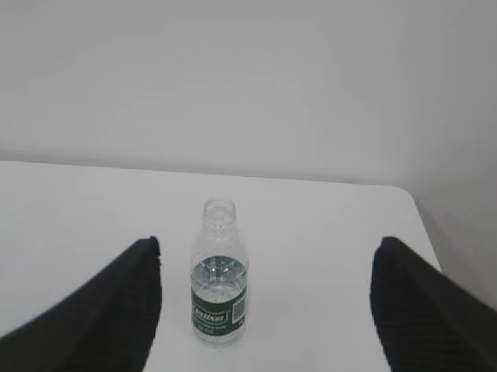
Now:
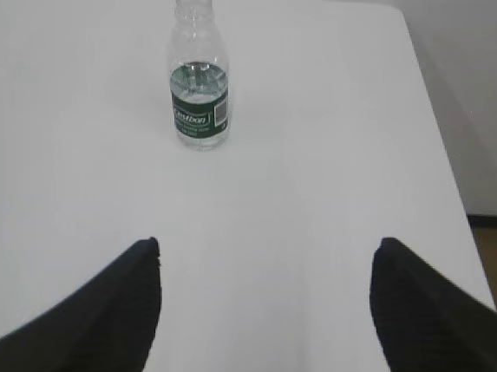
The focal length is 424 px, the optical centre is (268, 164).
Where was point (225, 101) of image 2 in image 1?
[243, 298]
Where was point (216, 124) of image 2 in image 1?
[233, 321]
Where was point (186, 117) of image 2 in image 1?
[204, 315]
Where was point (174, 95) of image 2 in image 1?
[194, 294]
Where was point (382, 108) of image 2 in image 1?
hidden
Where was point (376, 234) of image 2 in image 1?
out of view
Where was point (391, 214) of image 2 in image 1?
out of view
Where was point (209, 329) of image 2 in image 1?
out of view
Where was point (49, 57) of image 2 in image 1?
[79, 245]
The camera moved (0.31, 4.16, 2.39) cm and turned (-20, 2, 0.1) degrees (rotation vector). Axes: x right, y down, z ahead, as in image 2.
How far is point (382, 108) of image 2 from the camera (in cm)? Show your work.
Same point in image 1: hidden, so can't triangulate
Estimated depth ≈ 51.3 cm
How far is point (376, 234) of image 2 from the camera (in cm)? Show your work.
Same point in image 1: out of view, so can't triangulate
Estimated depth ≈ 40.7 cm
